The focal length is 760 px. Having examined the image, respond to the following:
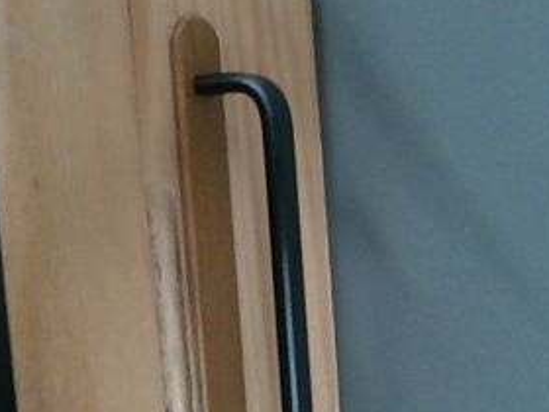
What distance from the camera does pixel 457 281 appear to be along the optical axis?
367 millimetres

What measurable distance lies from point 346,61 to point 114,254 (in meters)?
0.195

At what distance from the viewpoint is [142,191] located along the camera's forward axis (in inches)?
9.32

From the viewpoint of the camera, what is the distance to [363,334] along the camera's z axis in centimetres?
39.0

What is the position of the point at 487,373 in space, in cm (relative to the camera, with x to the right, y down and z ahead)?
(9.9, 7.9, 36.7)

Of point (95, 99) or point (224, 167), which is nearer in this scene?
point (95, 99)

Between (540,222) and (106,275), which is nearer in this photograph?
(106,275)

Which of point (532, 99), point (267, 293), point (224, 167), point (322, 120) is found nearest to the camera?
point (224, 167)

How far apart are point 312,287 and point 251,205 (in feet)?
0.240

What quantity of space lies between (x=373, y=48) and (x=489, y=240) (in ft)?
0.348

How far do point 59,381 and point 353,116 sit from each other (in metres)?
0.224

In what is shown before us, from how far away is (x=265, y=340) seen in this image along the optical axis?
311mm

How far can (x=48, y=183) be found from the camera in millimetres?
196

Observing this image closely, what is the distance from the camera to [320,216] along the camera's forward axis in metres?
0.377

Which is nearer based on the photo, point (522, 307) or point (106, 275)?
point (106, 275)

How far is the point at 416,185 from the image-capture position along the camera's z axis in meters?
0.370

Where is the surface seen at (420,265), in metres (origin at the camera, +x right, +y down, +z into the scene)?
(0.070, 0.029, 0.374)

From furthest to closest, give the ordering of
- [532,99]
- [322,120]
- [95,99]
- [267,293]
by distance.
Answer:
[322,120] → [532,99] → [267,293] → [95,99]

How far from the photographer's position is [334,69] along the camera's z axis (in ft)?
1.246

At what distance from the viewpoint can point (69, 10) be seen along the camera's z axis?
0.678ft

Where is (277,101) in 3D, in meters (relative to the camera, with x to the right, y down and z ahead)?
(0.001, -0.037, 0.267)

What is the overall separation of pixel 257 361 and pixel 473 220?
0.415 ft

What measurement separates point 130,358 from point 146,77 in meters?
0.089
